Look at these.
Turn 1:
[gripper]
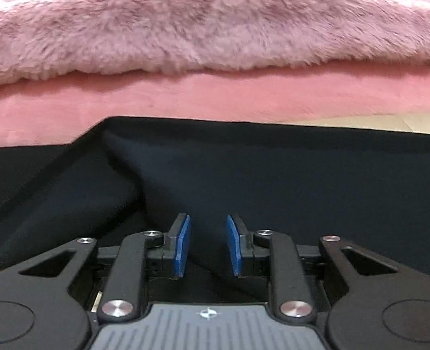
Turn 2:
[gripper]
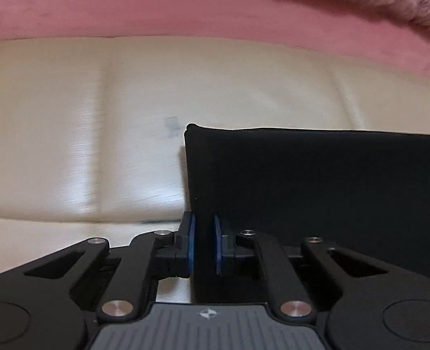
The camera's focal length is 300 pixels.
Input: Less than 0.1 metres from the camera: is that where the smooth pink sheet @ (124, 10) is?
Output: No.
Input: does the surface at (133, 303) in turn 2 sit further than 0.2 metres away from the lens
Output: No.
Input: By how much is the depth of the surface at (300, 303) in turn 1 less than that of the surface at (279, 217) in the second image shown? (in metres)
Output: 0.112 metres.
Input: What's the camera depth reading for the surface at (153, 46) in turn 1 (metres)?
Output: 0.288 metres.
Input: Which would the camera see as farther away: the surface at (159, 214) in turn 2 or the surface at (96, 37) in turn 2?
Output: The surface at (96, 37) in turn 2.
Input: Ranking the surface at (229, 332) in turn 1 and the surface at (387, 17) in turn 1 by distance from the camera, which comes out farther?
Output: The surface at (387, 17) in turn 1.
